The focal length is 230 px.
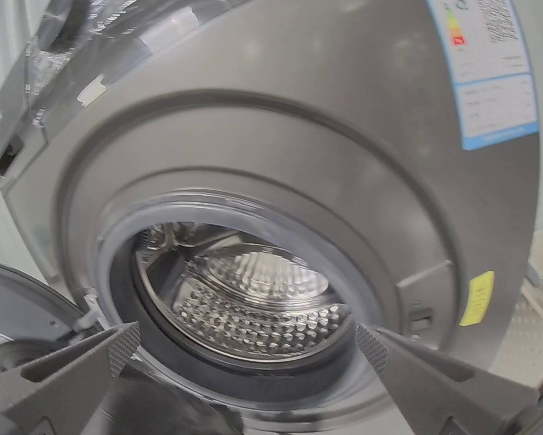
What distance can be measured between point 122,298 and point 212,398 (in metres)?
0.202

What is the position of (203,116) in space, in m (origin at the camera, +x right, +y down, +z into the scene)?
(-0.042, -0.064, 0.135)

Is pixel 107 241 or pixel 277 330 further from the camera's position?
pixel 277 330

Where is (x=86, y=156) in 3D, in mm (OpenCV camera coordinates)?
(-160, -53, 161)

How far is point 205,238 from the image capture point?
0.538 metres

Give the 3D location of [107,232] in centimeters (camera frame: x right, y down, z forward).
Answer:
(-15.9, 1.6, 19.3)

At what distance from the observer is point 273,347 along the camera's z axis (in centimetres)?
38.0

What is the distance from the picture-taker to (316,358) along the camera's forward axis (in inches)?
11.88

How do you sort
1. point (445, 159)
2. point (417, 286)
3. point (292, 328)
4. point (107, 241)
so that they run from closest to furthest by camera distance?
point (445, 159)
point (417, 286)
point (107, 241)
point (292, 328)

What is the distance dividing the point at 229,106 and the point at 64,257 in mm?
290

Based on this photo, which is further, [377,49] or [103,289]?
[103,289]

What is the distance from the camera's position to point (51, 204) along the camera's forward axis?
19.1cm

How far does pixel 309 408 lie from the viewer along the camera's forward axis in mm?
251

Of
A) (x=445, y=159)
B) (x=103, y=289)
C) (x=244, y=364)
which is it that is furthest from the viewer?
(x=244, y=364)

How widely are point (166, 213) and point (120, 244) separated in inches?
2.87

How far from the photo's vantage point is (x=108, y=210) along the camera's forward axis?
0.614ft

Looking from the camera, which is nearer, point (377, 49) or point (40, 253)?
point (377, 49)

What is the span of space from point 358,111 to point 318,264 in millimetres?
103

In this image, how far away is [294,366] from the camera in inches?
12.43

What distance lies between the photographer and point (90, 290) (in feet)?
0.824

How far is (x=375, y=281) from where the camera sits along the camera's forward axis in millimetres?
167

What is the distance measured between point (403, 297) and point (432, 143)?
0.381ft

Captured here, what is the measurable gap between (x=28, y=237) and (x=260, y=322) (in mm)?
444
